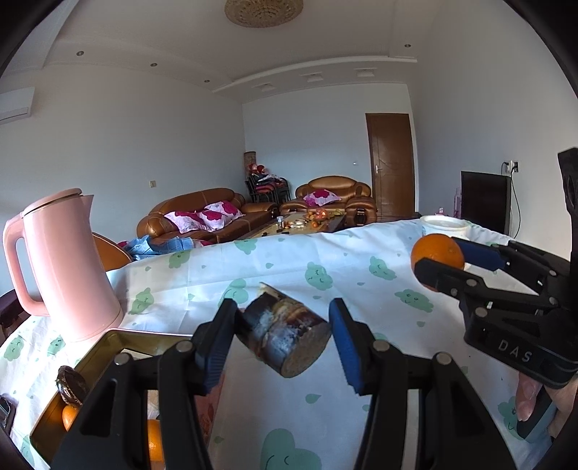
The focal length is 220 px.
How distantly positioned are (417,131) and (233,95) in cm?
363.0

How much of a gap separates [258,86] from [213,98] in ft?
2.891

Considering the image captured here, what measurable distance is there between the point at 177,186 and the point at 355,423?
10.847 ft

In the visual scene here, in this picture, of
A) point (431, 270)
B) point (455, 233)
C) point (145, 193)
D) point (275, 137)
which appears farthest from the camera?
point (275, 137)

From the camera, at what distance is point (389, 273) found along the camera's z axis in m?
0.365

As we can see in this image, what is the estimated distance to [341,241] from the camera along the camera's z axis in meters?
0.418

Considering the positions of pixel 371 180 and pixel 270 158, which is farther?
pixel 270 158

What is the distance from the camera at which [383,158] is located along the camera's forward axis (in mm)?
3662

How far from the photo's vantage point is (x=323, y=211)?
217.7 cm

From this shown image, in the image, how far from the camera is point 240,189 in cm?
431.6

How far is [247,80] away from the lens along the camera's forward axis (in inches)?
120.15

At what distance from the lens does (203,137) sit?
326.4cm

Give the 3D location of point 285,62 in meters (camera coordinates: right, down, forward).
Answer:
(0.043, -3.009, 2.656)

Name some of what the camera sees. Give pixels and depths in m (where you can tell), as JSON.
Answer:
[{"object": "open gold-rimmed tin", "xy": [108, 338], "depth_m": 0.186}, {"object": "tall pink kettle", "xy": [65, 263]}]

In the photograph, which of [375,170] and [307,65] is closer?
[307,65]

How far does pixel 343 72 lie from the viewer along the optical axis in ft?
9.395

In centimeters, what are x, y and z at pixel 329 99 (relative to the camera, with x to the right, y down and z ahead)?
(91.8, -290.8, 357.0)

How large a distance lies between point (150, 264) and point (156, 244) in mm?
1147
